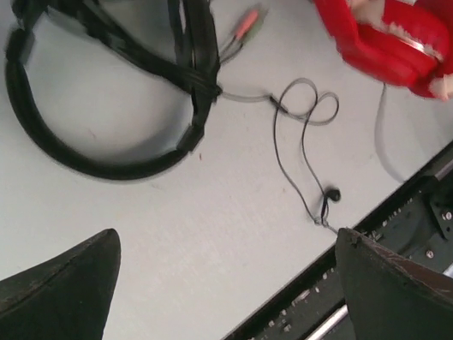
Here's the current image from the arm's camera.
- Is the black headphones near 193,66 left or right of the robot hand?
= left
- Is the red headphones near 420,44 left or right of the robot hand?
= right
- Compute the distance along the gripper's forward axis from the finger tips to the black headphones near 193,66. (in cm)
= 17.2
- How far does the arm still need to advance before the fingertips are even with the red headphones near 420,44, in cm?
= 16.9
